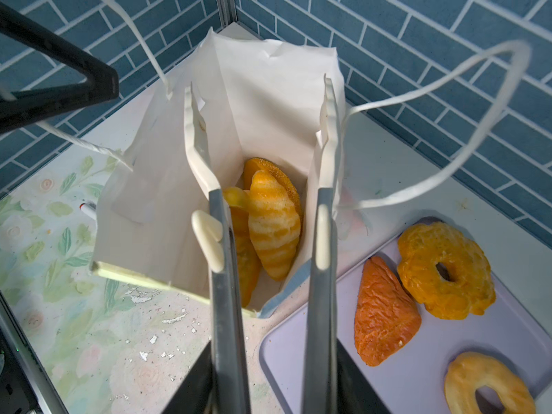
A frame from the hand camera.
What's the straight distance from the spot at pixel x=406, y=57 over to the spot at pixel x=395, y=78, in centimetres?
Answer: 3.6 cm
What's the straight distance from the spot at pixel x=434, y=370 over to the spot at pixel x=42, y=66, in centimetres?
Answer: 81.3 cm
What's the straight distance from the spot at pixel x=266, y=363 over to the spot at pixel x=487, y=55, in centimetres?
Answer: 50.1 cm
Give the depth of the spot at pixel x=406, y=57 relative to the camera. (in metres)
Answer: 0.393 m
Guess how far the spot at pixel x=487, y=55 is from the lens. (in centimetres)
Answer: 32.0 cm
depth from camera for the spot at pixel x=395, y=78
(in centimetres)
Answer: 42.7 cm
